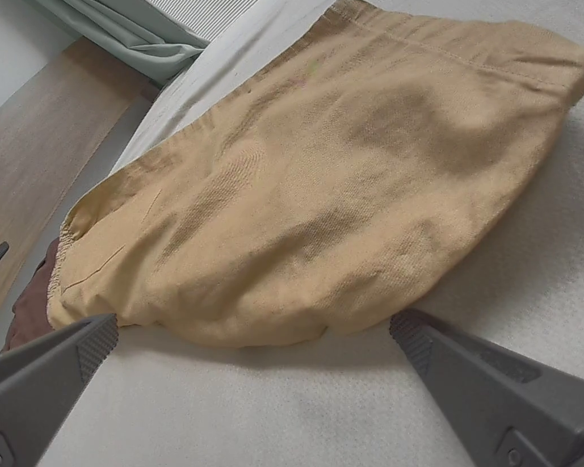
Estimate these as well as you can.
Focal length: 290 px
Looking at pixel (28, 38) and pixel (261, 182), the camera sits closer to pixel (261, 182).
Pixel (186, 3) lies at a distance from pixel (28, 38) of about 70.7 cm.
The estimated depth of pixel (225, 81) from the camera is 42.2 cm.
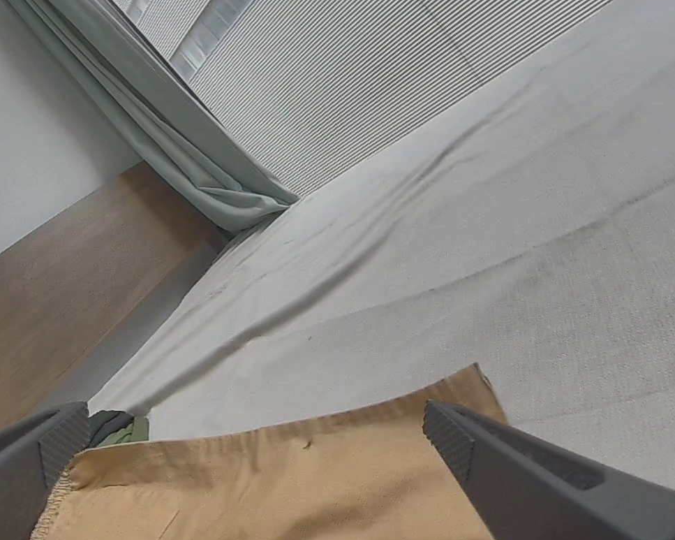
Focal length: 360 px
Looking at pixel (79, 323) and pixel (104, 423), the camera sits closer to pixel (104, 423).
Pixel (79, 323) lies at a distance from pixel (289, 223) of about 67.7 cm.
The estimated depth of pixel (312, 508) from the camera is 20.9 cm.
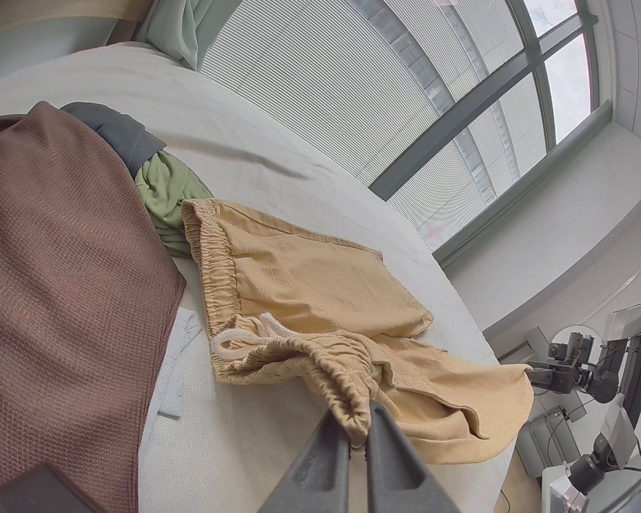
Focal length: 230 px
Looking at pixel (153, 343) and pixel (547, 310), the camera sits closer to pixel (153, 343).
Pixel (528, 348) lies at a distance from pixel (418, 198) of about 187.3 cm.
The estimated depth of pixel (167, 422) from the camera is 11.1 cm.
